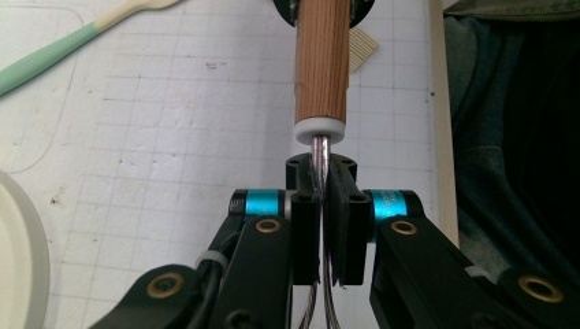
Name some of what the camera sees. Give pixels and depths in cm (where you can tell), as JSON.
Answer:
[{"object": "steel wires", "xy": [318, 155]}, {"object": "white collar", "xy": [319, 129], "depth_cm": 8.8}]

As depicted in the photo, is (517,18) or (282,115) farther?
(517,18)

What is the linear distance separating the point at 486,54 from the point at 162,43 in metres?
0.320

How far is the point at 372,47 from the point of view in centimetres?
21.4

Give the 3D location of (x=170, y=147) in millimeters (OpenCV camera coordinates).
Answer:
(-83, -11, 207)

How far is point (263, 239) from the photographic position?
0.068 m

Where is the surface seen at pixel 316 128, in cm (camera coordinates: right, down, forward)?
(0.8, -1.0, 8.8)

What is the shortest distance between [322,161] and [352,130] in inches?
4.58

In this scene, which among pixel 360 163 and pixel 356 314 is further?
pixel 360 163

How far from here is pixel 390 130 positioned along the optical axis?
199 millimetres

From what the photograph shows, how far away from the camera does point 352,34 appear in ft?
0.701

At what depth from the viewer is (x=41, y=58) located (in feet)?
0.748

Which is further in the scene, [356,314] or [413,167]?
[413,167]

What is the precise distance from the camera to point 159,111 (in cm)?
21.5

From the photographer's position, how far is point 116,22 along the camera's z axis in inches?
9.36

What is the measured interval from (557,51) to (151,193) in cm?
36.7

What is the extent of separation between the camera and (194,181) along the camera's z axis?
0.200 meters
